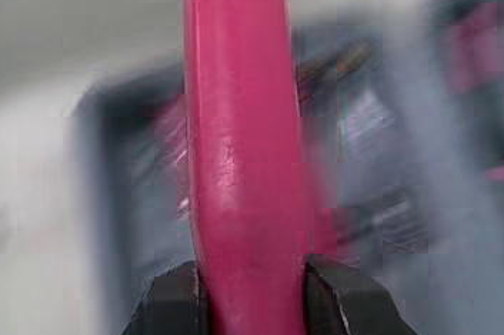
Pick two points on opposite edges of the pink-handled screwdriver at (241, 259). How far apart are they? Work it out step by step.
Real size ≈ 1.8 cm
Edge pixels: (198, 262), (305, 255)
Apparent size = sqrt((305 - 198)^2 + (262 - 255)^2) = 107 px
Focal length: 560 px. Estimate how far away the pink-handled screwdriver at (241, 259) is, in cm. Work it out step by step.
Distance from the camera = focal length * real size / apparent size = 560 * 1.8 / 107 = 9.4 cm
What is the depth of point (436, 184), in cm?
18.3
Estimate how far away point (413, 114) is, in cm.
19.2
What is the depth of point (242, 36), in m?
0.10
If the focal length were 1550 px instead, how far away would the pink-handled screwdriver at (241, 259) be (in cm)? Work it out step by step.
Distance from the camera = focal length * real size / apparent size = 1550 * 1.8 / 107 = 26.1 cm
